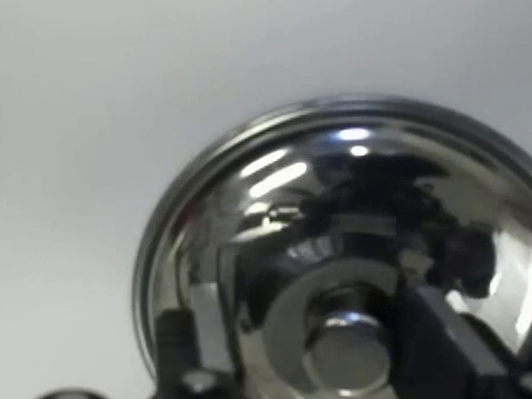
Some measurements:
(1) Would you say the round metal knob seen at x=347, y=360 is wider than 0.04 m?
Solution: no
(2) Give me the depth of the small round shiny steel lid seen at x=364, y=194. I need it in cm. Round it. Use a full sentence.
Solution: Looking through the camera, the small round shiny steel lid seen at x=364, y=194 is about 17 cm away.
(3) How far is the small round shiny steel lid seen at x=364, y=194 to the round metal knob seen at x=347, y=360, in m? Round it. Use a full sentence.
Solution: The direct distance between the small round shiny steel lid seen at x=364, y=194 and the round metal knob seen at x=347, y=360 works out to 0.03 m.
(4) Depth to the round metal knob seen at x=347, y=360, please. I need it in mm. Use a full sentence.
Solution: From the viewpoint of this photo, the round metal knob seen at x=347, y=360 is 174 mm away.
